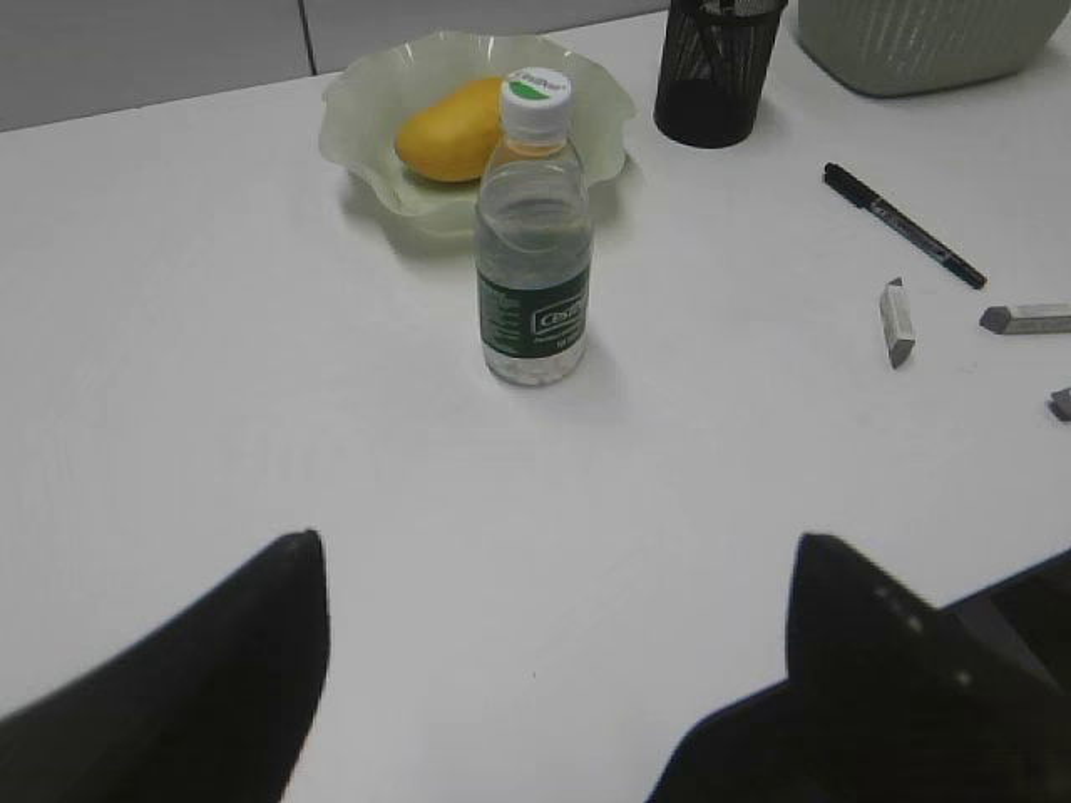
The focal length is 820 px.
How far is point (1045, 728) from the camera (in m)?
0.071
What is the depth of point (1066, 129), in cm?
62.9
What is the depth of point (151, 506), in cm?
39.8
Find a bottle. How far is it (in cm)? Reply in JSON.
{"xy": [532, 251], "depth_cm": 37.8}
